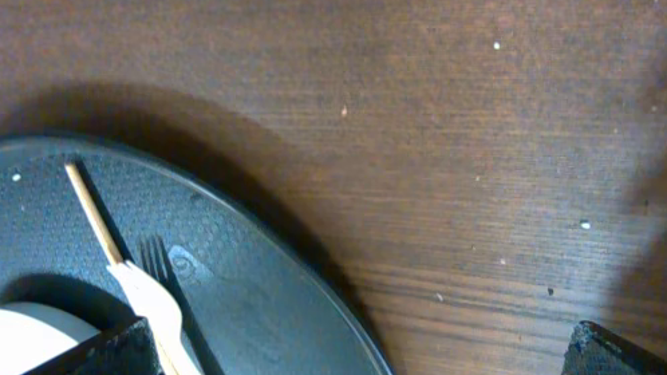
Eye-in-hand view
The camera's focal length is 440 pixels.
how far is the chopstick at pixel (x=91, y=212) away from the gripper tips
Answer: approx. 8 inches
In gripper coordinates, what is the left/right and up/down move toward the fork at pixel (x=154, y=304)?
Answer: 5 inches left and 4 inches down
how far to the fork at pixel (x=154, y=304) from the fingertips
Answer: approx. 8 inches
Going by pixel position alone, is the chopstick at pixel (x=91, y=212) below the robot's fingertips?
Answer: no
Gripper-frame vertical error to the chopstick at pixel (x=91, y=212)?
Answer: 2 inches down
